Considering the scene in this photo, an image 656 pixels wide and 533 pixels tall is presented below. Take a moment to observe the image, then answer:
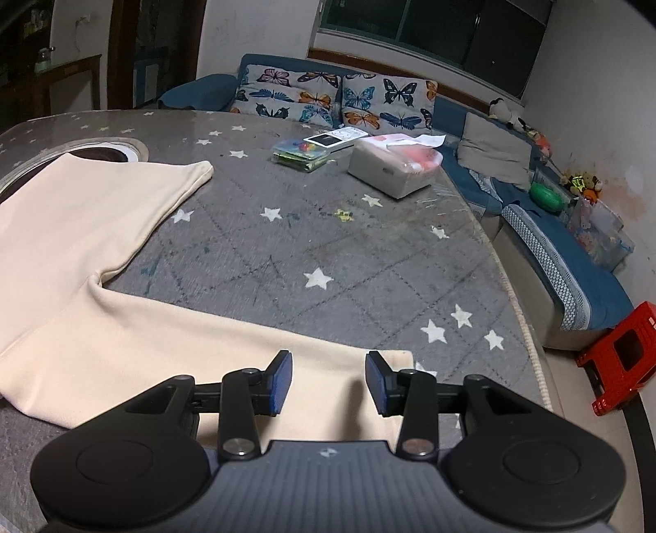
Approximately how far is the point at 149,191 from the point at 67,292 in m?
0.149

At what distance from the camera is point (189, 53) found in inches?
61.23

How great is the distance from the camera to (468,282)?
28.5 centimetres

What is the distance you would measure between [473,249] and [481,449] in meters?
0.329

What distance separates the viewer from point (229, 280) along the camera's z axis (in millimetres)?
220

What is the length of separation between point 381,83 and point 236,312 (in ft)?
6.332

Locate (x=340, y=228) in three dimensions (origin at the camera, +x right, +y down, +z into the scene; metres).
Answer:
(0.013, -0.056, 0.300)

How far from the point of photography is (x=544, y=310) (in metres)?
1.110

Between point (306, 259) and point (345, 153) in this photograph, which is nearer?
point (306, 259)

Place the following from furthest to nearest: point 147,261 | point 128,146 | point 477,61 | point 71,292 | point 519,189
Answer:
point 477,61
point 519,189
point 128,146
point 147,261
point 71,292

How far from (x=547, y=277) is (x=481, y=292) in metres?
1.169

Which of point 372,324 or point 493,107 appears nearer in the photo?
point 372,324

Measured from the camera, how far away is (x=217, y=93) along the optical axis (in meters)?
1.346

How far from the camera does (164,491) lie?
0.038 meters

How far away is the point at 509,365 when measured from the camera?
0.718 feet

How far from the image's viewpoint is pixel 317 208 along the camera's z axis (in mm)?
318

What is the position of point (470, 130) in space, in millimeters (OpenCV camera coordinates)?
(997, -1073, 1758)

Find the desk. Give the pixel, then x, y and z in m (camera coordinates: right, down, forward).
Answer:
(328,246), at (0.001, -0.034, 0.275)
